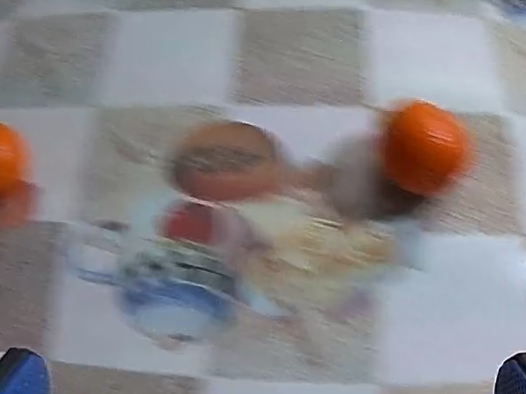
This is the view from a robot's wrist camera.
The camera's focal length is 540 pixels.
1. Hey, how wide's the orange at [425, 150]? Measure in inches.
1.4 in.
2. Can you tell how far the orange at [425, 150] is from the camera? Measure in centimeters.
19.7 cm.
